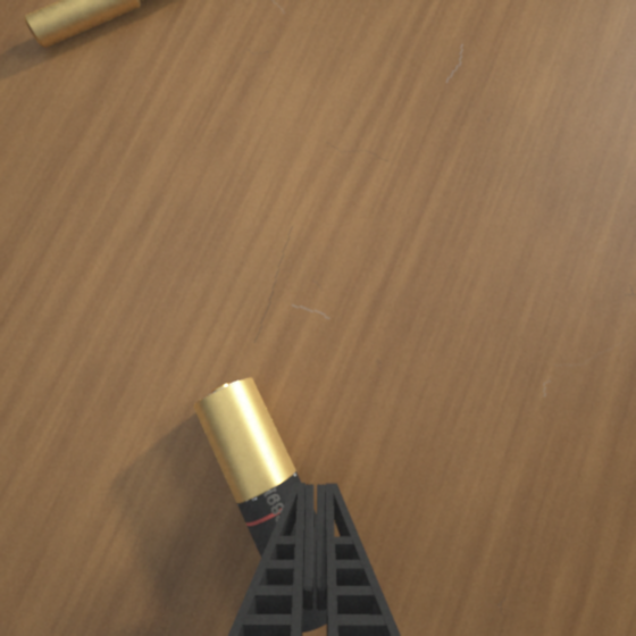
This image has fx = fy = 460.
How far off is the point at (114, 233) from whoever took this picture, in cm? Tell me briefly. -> Somewhere near 15.1 centimeters.
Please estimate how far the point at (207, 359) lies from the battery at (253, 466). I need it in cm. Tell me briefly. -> Approximately 3.9 centimeters.
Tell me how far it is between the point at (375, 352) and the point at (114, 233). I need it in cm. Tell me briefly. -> Around 9.3 centimeters.
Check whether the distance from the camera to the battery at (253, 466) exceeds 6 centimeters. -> yes
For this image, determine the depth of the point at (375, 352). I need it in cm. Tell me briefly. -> I'd say 14.5 centimeters.
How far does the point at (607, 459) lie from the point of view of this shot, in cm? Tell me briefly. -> Close to 14.1 centimeters.
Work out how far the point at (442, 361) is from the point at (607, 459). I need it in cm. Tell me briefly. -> Looks like 5.7 centimeters.
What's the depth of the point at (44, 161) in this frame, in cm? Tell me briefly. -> Approximately 15.5 centimeters.
